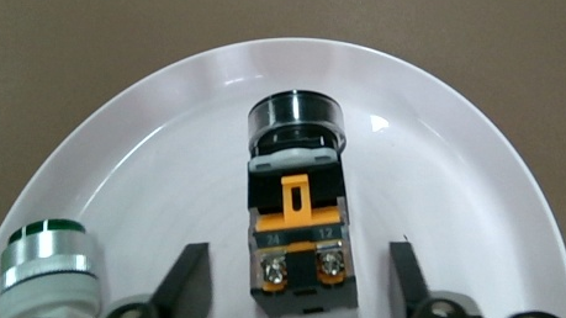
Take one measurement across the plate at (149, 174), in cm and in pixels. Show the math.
Actual span ~ 19.1 cm
Edges: (7, 213), (547, 207)
Span in the image = sqrt((547 - 7)**2 + (213 - 207)**2) = 540 px
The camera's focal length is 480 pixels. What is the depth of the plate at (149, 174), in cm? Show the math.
Distance from the camera = focal length * actual span / span in the image = 480 * 19.1 / 540 = 17.0 cm
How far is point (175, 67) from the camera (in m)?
0.199
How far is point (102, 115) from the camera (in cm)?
19.1
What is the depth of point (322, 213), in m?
0.152
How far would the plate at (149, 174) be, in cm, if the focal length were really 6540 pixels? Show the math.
Distance from the camera = focal length * actual span / span in the image = 6540 * 19.1 / 540 = 231.3 cm
